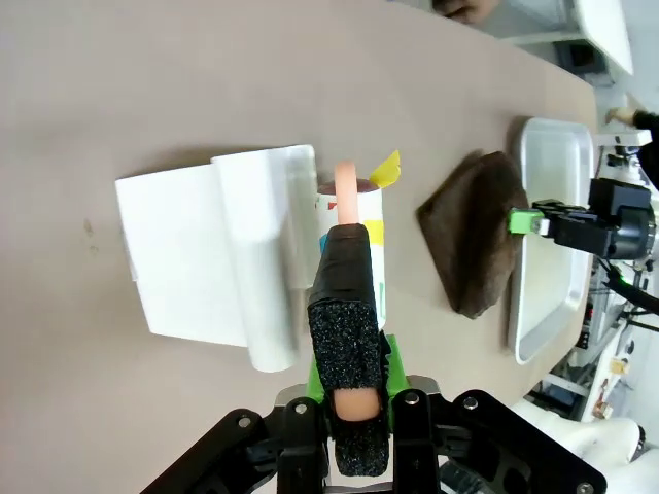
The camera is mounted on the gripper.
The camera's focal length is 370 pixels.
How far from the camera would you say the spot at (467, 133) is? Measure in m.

0.372 m

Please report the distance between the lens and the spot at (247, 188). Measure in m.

0.154 m

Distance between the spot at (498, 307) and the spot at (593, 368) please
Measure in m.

1.834 m

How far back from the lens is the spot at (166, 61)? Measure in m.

0.195 m

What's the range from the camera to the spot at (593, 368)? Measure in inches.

67.8 in

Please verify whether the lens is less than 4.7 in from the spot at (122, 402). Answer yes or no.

no

